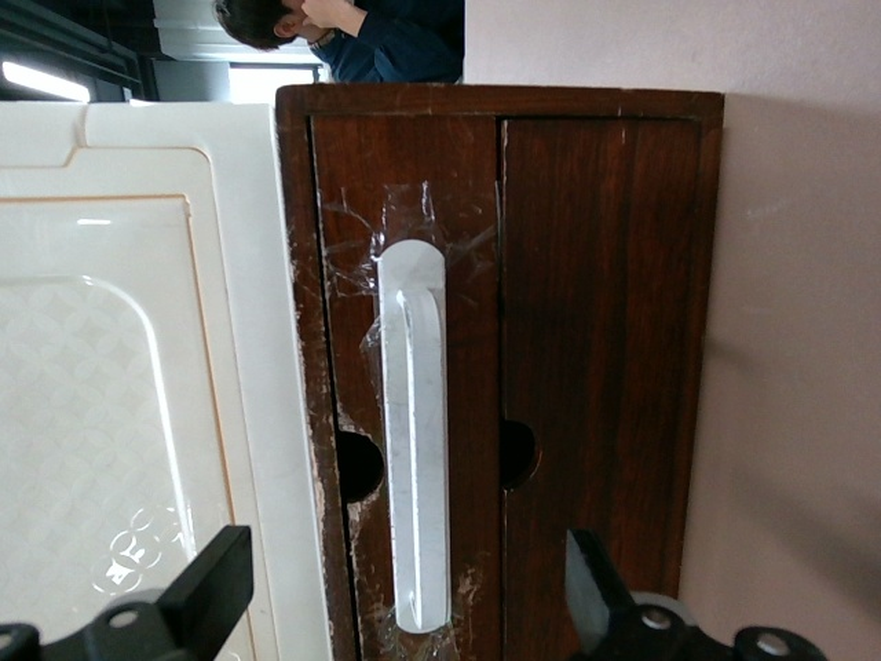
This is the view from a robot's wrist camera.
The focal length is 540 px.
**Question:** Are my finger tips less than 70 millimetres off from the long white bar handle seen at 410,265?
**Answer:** no

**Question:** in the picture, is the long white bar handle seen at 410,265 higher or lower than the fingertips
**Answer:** higher

